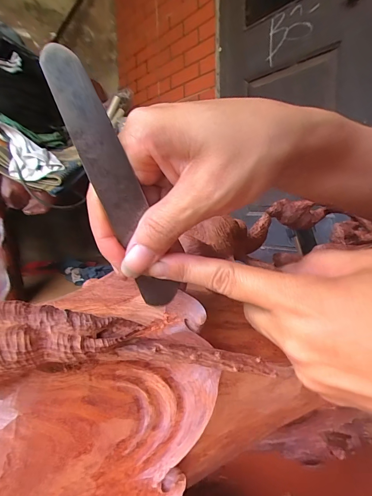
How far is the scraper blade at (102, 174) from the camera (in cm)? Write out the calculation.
Edge pixels: (50, 42), (168, 301)
Real size ≈ 14.0 cm
Apparent size = sqrt((168 - 50)^2 + (301 - 42)^2) = 285 px
Focal length ≈ 310 px
Distance = focal length * real size / apparent size = 310 * 14.0 / 285 = 15.2 cm
